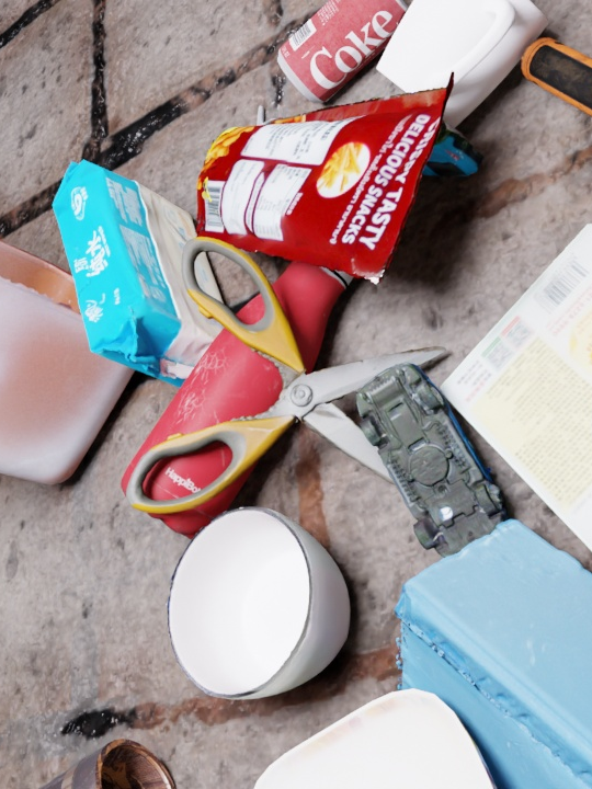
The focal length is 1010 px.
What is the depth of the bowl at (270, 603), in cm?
62.8
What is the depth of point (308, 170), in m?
0.637
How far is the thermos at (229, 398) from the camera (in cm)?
69.6
